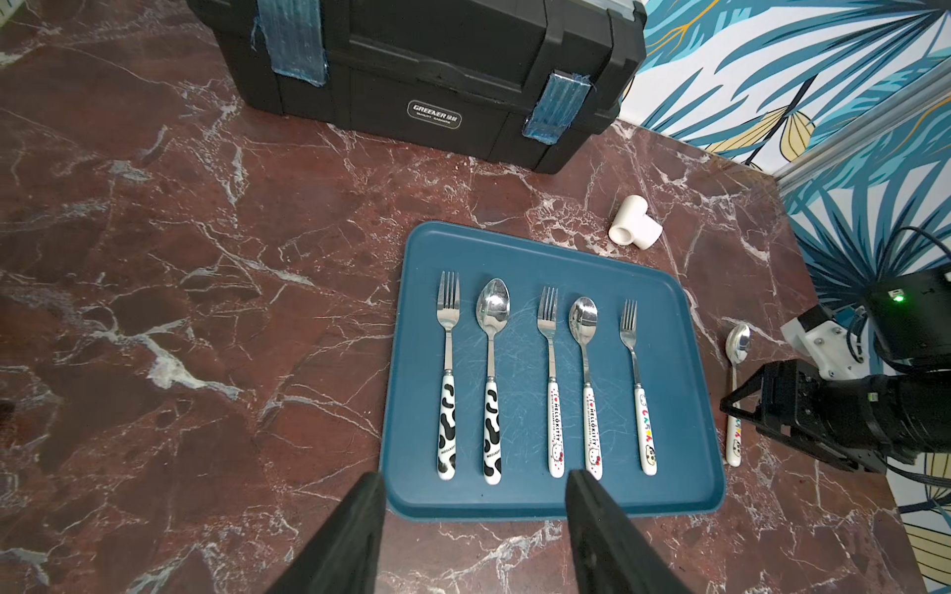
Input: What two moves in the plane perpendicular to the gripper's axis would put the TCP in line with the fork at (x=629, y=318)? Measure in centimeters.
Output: 19.3 right, 12.3 down
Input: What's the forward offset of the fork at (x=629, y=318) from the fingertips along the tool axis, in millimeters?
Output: 296
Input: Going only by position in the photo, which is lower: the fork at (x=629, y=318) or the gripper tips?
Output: the gripper tips
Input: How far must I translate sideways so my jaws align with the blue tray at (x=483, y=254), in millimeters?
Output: 10 right
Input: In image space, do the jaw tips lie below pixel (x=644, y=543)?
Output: no
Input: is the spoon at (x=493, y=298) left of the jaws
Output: no
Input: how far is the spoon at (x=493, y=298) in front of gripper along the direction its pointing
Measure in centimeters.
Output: 24.3
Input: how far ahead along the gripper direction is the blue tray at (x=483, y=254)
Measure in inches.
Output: 11.9
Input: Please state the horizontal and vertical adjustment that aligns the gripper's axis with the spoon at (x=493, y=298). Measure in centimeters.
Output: 1.9 right, 6.9 down
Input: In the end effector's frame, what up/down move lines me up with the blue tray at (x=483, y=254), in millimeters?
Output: 46 down
